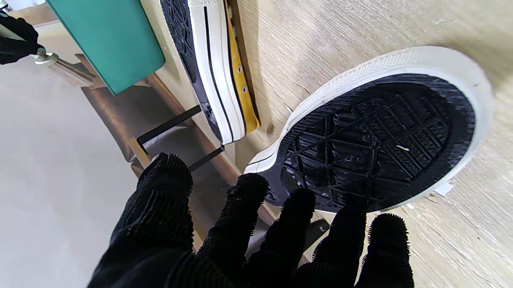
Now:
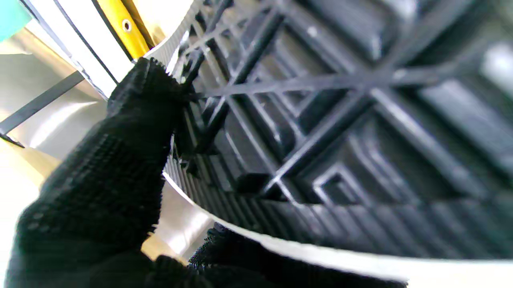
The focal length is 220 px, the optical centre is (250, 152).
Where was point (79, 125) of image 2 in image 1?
[169, 139]
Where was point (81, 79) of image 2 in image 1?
[193, 109]
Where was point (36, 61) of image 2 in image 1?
[152, 88]
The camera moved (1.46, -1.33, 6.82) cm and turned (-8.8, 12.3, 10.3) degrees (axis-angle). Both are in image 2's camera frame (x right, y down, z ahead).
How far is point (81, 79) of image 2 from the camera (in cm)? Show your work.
In image 1: (193, 109)
Lens distortion: small
With the camera's turn undone = (193, 109) rotated by (8.8, -12.3, -10.3) degrees = (124, 84)
Disparity in x = 124 - 81 = 43 px
Pixels from centre = 124 - 250 = -126 px
Depth = (focal length * move right - pixels from centre * move ahead) / disparity = (220 * 1.46 - (-126) * 6.82) / 43 = (321.2 - (-859.32)) / 43 = 1180.52 / 43 = 27.5 cm
